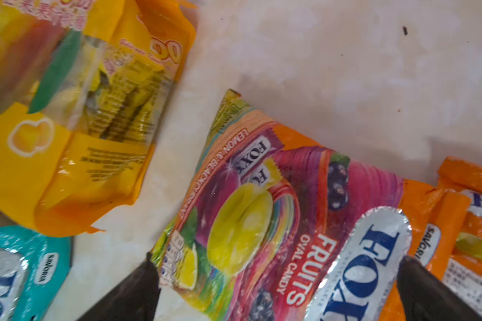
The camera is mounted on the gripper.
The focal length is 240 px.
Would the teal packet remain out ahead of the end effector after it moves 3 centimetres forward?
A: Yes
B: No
A: Yes
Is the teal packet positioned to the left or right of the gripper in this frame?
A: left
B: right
A: left
